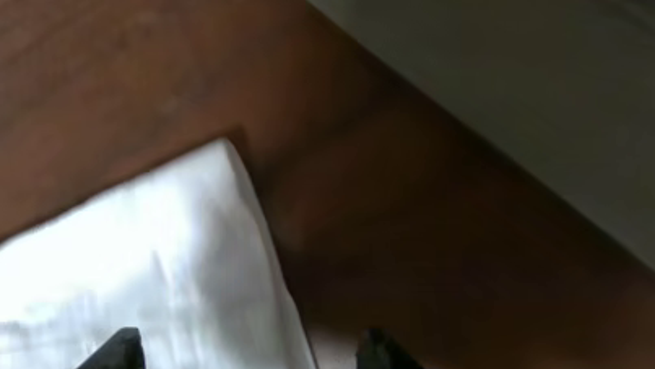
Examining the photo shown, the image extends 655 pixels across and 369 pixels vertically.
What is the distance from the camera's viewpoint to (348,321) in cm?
11.4

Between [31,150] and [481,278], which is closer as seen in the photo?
[481,278]

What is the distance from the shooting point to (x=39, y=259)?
0.130 metres

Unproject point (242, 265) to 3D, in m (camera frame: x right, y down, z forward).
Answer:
(-0.019, 0.018, 0.117)

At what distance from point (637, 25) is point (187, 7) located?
0.087 m

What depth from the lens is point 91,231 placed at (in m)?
0.126

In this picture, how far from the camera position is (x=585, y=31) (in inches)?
3.83

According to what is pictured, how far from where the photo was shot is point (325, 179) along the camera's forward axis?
113mm

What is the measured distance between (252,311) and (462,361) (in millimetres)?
44

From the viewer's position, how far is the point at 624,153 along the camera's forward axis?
9.8cm

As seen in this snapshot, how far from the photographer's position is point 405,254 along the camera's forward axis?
0.110 meters

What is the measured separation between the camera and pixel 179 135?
119 mm

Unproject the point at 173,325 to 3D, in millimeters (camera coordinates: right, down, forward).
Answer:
(-37, 34, 122)

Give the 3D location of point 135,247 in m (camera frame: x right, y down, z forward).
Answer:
(-0.047, 0.015, 0.123)

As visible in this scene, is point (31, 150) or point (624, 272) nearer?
point (624, 272)

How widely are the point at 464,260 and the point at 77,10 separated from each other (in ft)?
0.352

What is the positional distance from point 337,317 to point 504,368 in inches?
1.31

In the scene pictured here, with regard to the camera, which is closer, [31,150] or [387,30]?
[387,30]

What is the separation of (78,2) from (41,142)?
0.122ft

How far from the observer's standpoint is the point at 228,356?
0.391 feet
